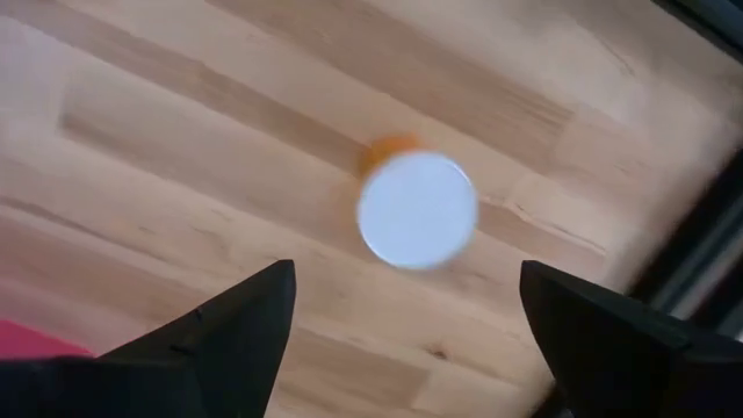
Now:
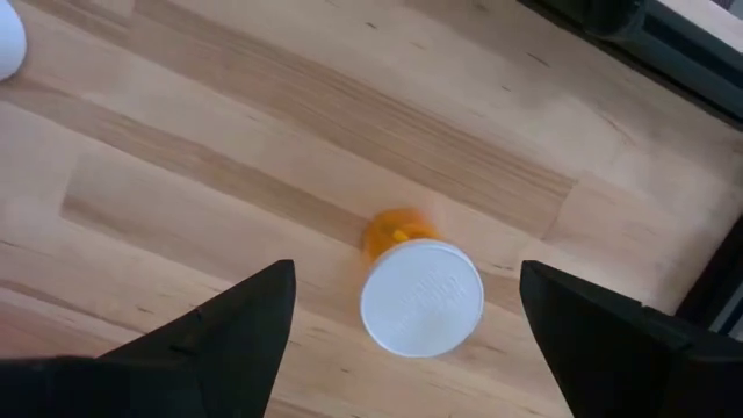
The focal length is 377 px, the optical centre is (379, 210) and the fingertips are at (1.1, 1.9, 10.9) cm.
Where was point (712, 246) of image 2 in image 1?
[703, 181]
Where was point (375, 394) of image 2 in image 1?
[371, 317]
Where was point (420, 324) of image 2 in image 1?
[413, 230]
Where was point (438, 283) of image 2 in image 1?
[430, 193]
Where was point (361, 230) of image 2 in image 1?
[358, 156]
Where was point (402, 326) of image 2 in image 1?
[398, 233]
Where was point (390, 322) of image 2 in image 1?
[388, 232]
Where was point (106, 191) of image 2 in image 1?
[104, 109]
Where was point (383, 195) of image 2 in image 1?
[381, 120]
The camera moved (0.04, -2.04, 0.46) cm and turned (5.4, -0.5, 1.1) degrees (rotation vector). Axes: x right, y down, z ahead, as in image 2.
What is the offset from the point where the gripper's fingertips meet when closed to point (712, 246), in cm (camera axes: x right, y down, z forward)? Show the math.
In image 1: (703, 181)
Lens distortion: small
Without the rotation = (703, 181) rotated by (-5.4, 0.5, -1.1) degrees = (707, 210)
Parallax in y = 210 − 246 = -36 px
Pixels from centre = 210 − 210 = 0 px
Depth = (focal length × move down − pixels from centre × move ahead) / parallax = (377 × (-2.04) − 0 × 0.46) / (-36) = (-769.08 − 0) / (-36) = -769.08 / (-36) = 21.4 cm
Right of the camera ≈ 19.1 cm
Down from the camera ≈ 2.1 cm
From the fingertips = (right, down, depth) − fingertips = (19.1, 2.1, 21.4) − (1.1, 1.9, 10.9) = (18.0, 0.2, 10.5) cm
If I closed now, would that point be between the fingertips? no
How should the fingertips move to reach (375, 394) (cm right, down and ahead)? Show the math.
In image 1: (371, 317)
Lens distortion: small
Without the rotation = (371, 317) rotated by (-5.4, 0.5, -1.1) degrees = (377, 357)
Parallax in y = 357 − 394 = -37 px
Pixels from centre = 357 − 210 = 147 px
Depth = (focal length × move down − pixels from centre × move ahead) / parallax = (377 × (-2.04) − 147 × 0.46) / (-37) = (-769.08 − 67.62) / (-37) = -836.7 / (-37) = 22.6 cm
Right of the camera = (x − centre x) × depth / focal length = (375 − 379) × 22.6 / 377 = -0.2 cm
Down from the camera = (y − centre y) × depth / focal length = (394 − 210) × 22.6 / 377 = 11.0 cm
From the fingertips = (right, down, depth) − fingertips = (-0.2, 11.0, 22.6) − (1.1, 1.9, 10.9) = (-1.3, 9.1, 11.7) cm
If I closed now, would that point be between the fingertips? no
